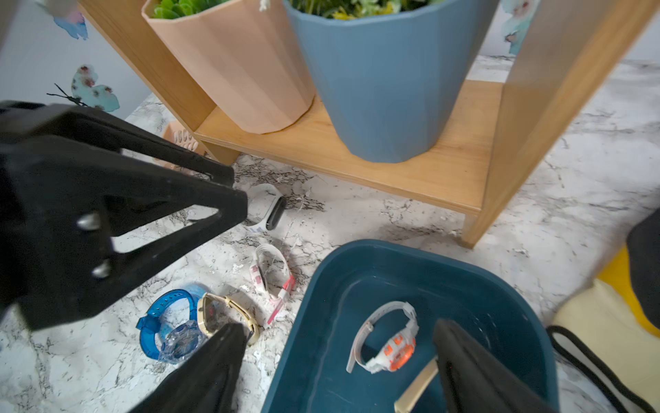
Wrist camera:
Query: How much reach is still needed along the approach axis to get level with the blue watch? Use a full sentence.
Result: Ignoring sideways offset, the blue watch is ahead of the fingertips along the approach axis by 109 millimeters.
Query: Need the left-right offset of the blue watch wrt the fingertips. Use a full sentence.
Result: Laterally, the blue watch lies away from the gripper tips by 206 millimeters left.
